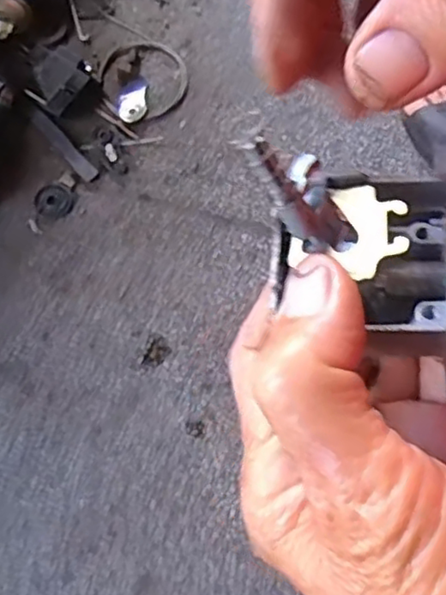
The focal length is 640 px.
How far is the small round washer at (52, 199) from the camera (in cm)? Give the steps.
Opposite edges: (33, 202), (75, 201)
Physical size ≈ 4.5 cm
Apparent size = √((75 − 33)² + (202 − 201)²) = 42 px
Distance from the camera = focal length × physical size ÷ apparent size = 640 × 4.5 ÷ 42 = 68.6 cm
